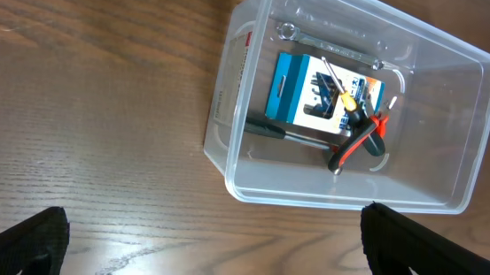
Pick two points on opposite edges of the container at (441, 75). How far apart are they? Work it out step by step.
Actual span ~ 18.6 cm
Edge pixels: (330, 208), (376, 0)
Span in pixels = sqrt((376 - 330)**2 + (208 - 0)**2) = 213 px
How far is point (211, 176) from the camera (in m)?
0.316
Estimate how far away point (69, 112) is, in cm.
25.6
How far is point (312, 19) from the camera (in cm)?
31.4
